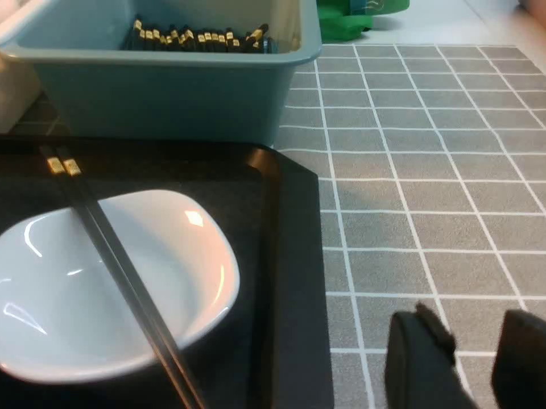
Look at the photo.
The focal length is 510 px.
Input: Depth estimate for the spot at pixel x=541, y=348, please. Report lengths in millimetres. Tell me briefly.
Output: The spot at pixel x=541, y=348 sits about 91 mm away.
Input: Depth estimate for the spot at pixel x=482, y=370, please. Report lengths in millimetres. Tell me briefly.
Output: The spot at pixel x=482, y=370 sits about 259 mm away.
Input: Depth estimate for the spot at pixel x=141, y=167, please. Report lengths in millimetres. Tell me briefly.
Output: The spot at pixel x=141, y=167 sits about 379 mm away.
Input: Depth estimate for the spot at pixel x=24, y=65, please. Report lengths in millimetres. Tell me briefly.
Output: The spot at pixel x=24, y=65 sits about 406 mm away.
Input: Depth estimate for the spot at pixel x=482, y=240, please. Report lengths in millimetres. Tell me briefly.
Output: The spot at pixel x=482, y=240 sits about 332 mm away.
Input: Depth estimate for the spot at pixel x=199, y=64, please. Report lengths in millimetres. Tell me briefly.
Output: The spot at pixel x=199, y=64 sits about 336 mm away.
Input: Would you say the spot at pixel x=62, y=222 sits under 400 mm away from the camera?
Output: yes
